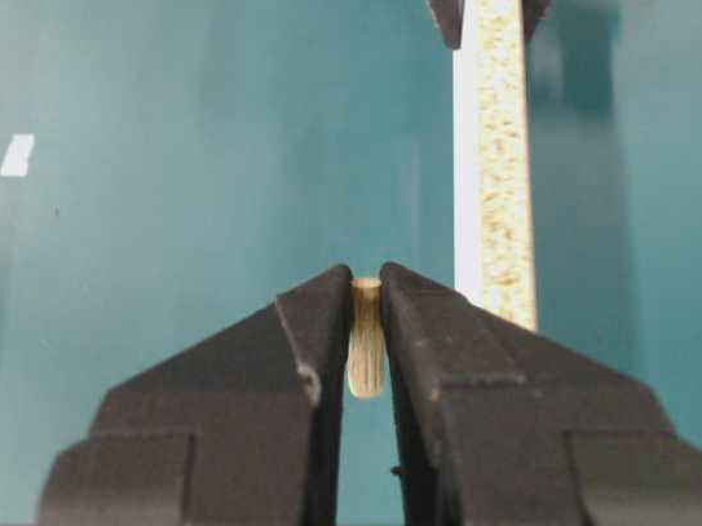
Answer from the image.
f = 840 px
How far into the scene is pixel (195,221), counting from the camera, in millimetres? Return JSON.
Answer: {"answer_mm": 317}
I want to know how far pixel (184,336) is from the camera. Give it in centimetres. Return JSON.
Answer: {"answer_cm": 30.3}
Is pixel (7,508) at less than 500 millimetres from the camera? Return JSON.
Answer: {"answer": true}
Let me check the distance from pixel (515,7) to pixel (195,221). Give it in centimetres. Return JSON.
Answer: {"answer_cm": 13.8}
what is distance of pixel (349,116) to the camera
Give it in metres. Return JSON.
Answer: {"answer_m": 0.325}
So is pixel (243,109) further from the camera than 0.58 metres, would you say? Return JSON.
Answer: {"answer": false}
